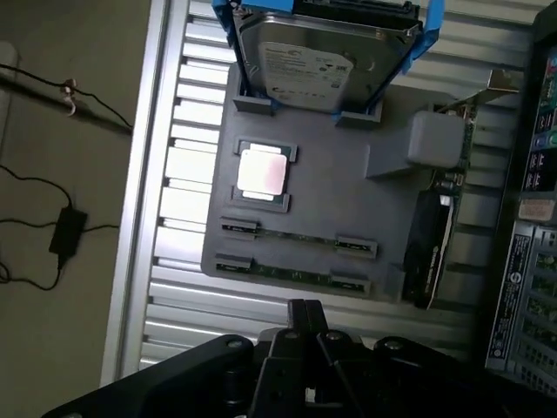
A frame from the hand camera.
Camera distance of the point at 37,152, in centimeters?
It's 119.5 centimetres away.
Camera distance of the point at 81,246, in centimeters?
It's 120.2 centimetres away.
Camera distance of the point at 232,104, in centimeters?
It's 32.4 centimetres away.
Camera distance of the point at 280,15, in centimeters?
It's 17.7 centimetres away.
Camera distance of the point at 291,75, in centimeters?
It's 24.3 centimetres away.
